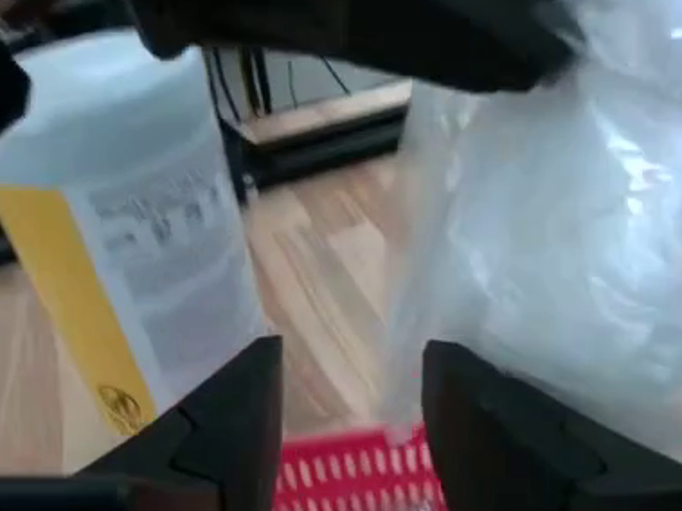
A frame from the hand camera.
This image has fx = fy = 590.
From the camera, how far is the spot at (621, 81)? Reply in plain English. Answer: That's 0.089 m.
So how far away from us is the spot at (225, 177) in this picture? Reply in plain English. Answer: Looks like 0.266 m.
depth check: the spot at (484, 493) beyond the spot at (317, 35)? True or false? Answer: False.
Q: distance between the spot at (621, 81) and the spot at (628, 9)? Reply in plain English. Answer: I get 0.011 m.
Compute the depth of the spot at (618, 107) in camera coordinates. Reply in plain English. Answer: Close to 0.089 m.
